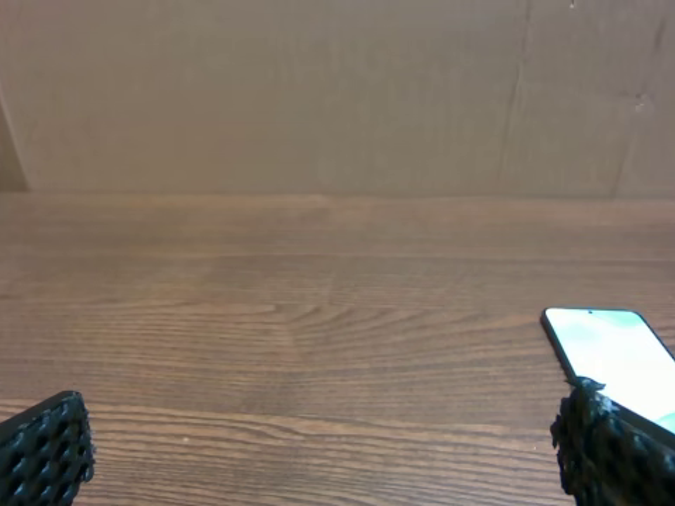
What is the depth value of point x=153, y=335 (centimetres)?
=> 37.1
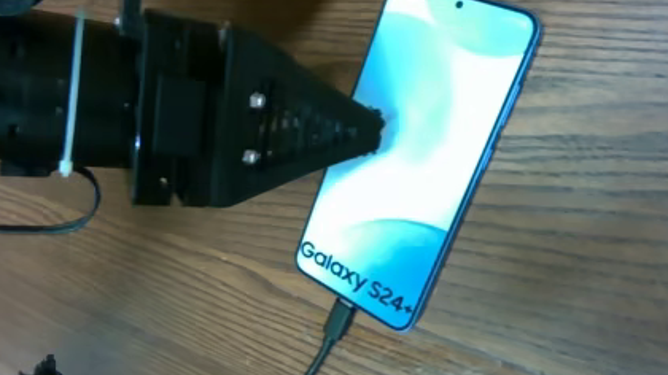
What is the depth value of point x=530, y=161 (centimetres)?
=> 22.6
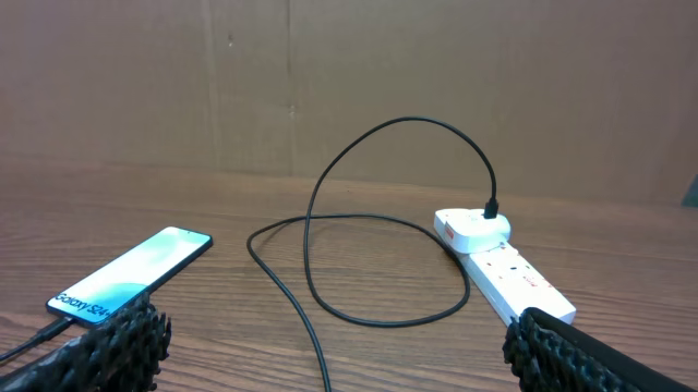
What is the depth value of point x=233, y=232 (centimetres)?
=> 47.2
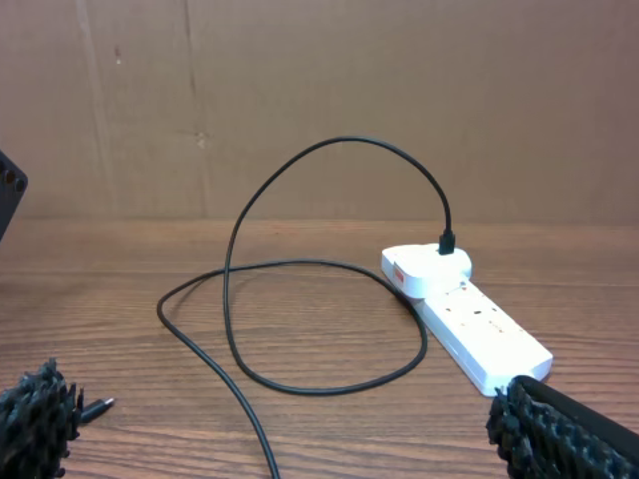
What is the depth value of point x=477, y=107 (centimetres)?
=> 56.0
